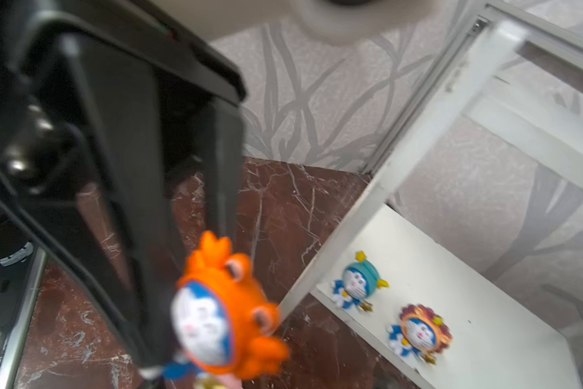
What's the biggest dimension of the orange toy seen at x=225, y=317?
39 millimetres
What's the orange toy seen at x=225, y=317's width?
27 millimetres
